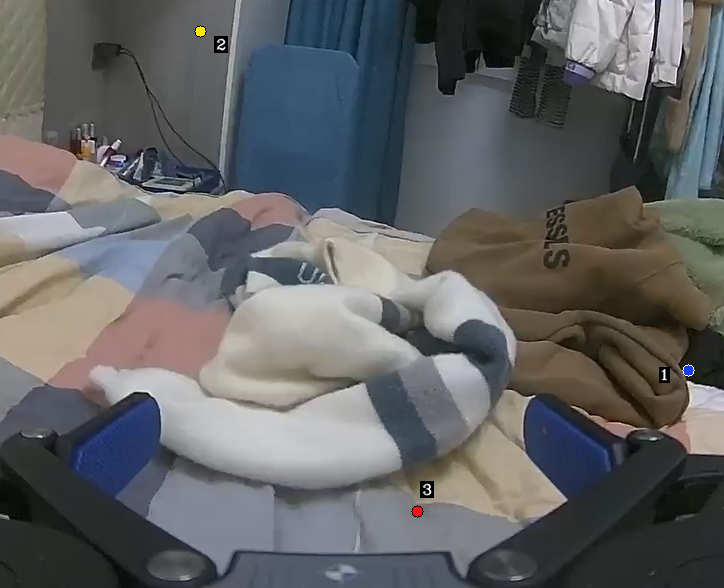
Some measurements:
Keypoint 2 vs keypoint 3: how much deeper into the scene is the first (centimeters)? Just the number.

117.6

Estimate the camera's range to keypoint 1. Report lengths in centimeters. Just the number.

77.3

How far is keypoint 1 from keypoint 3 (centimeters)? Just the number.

53.8

